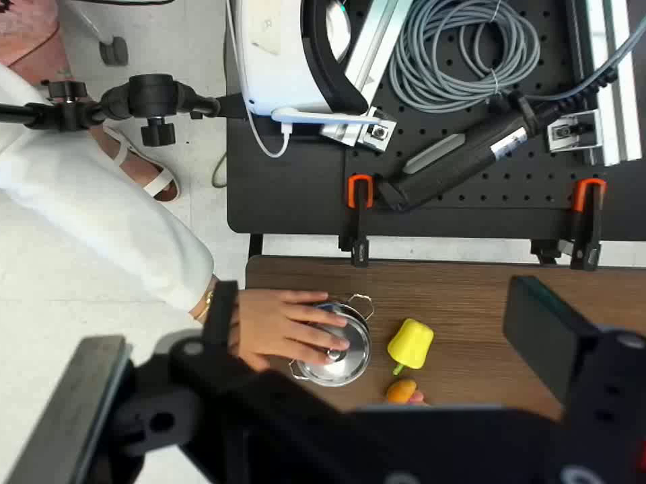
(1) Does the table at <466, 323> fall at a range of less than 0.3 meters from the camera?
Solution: No.
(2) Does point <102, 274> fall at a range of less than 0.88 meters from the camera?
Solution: No.
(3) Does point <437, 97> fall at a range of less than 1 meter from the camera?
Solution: Yes.
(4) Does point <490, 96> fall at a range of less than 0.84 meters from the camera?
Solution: Yes.
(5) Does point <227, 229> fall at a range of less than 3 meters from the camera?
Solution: Yes.
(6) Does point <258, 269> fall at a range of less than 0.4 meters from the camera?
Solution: No.
